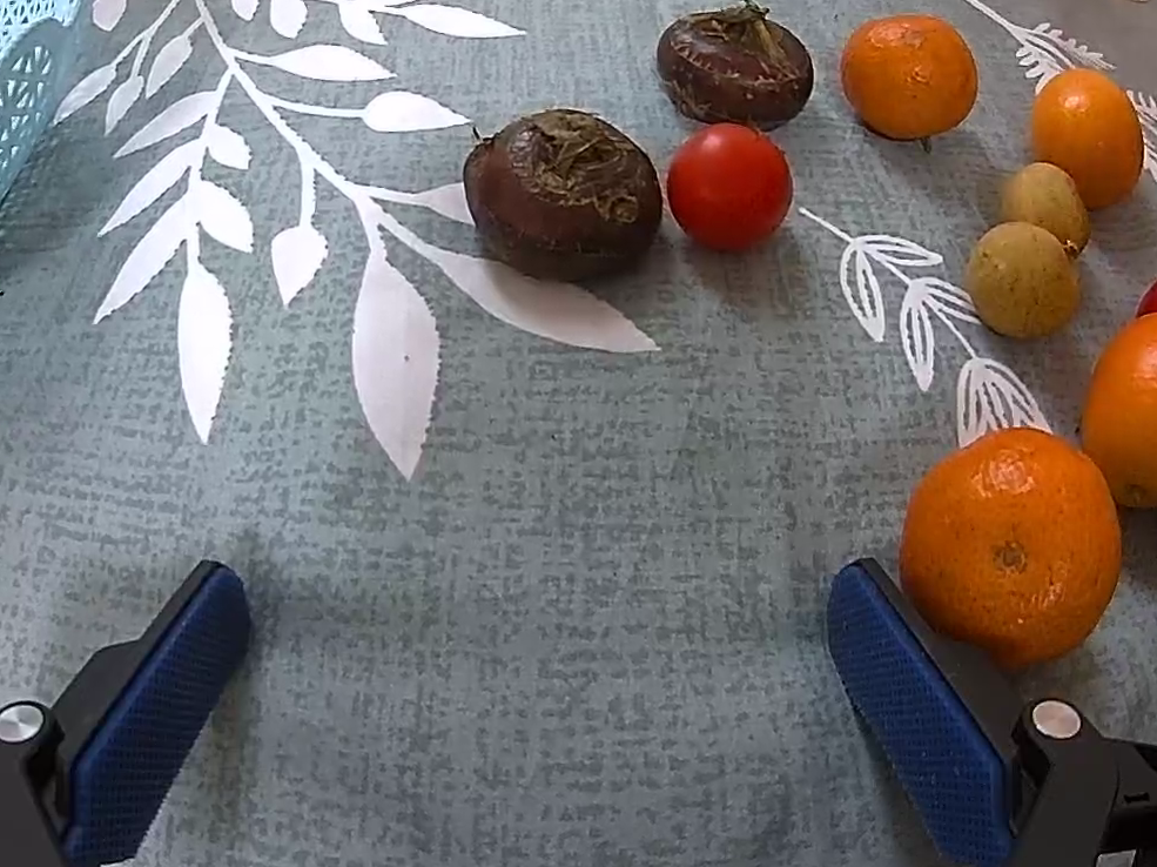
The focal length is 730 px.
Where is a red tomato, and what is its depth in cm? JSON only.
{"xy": [731, 183], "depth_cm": 14.2}
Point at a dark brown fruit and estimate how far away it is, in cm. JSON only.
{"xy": [562, 194], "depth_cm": 13.9}
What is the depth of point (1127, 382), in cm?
10.5
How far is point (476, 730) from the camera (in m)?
0.099
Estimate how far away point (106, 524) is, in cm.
11.8
